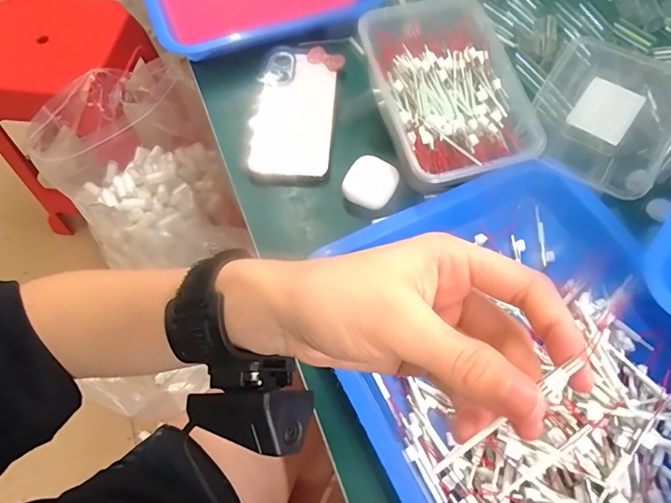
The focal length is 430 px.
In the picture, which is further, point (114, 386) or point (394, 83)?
point (114, 386)

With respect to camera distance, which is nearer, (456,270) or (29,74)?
(456,270)

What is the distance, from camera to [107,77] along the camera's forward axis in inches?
33.43

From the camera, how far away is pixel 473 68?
382 mm

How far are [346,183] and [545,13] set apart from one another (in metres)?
0.349

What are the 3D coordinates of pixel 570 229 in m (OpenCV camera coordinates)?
(0.205, -0.020, 0.374)

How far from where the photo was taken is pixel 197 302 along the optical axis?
200 mm

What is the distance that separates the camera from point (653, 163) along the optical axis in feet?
1.301

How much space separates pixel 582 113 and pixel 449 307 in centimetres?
31.1

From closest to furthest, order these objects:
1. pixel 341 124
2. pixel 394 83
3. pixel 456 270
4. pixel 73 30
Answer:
pixel 456 270, pixel 394 83, pixel 341 124, pixel 73 30

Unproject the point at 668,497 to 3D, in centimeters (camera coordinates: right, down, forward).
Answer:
(21.9, 16.2, 28.3)

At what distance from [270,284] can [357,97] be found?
0.309 metres

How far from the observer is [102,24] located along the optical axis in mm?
897

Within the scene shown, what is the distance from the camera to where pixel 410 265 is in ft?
0.574

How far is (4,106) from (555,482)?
1059 millimetres

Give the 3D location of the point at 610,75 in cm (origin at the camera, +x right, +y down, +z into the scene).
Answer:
(28.6, -18.3, 44.6)

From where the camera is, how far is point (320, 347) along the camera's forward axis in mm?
174

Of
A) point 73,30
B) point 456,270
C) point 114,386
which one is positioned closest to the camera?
point 456,270

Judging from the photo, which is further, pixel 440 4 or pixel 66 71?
pixel 66 71

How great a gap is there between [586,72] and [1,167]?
1.439 m

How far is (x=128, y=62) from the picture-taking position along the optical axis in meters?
0.911

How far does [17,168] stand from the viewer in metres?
1.012

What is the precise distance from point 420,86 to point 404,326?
0.274 metres
